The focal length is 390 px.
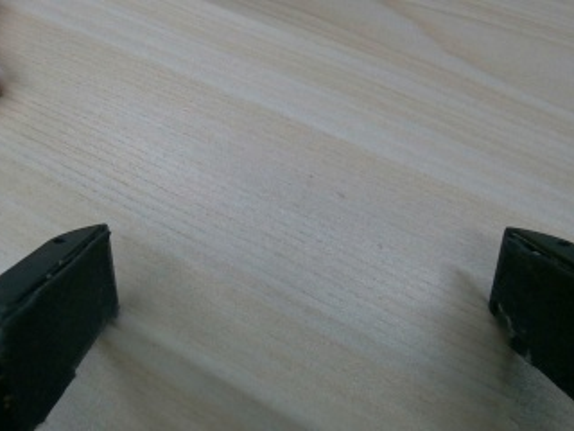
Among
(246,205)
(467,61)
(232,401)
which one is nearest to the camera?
(232,401)

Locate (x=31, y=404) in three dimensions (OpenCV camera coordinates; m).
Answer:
(-0.038, 0.028, 0.056)

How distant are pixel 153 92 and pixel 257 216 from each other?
5.8 cm

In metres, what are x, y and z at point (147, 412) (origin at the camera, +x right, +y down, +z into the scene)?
(-0.031, 0.044, 0.085)

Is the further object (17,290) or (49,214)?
(49,214)

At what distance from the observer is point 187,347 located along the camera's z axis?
9.2cm

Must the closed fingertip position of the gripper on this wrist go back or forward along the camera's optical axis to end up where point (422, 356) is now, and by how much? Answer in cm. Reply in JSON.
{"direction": "back", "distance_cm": 1.9}

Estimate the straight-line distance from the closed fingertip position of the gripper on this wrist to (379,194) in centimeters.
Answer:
2.6

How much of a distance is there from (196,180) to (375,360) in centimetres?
6.8

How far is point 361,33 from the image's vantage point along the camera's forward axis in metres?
0.144

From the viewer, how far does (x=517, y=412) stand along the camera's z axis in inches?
3.51

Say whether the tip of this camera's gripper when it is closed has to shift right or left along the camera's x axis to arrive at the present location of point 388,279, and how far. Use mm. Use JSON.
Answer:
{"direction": "right", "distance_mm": 23}

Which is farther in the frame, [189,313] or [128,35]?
[128,35]

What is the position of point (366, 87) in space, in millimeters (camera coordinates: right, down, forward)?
(26, -43, 132)

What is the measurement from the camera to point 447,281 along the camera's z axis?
0.102 meters

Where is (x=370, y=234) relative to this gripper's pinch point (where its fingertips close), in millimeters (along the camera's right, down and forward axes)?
(19, -1, -5)

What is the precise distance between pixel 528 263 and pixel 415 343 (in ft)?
0.106

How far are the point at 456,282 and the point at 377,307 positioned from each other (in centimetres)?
2.2

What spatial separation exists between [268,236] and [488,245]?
0.196 feet

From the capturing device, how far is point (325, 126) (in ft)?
0.405

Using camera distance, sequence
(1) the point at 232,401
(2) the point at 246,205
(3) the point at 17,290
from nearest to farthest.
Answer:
1. (3) the point at 17,290
2. (1) the point at 232,401
3. (2) the point at 246,205

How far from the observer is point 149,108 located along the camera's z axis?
124mm

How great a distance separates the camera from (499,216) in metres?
0.112

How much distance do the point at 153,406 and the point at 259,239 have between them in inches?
1.85

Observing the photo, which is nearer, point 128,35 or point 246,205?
point 246,205

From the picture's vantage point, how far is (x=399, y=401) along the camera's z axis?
8.9 centimetres

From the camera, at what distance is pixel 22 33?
138 mm
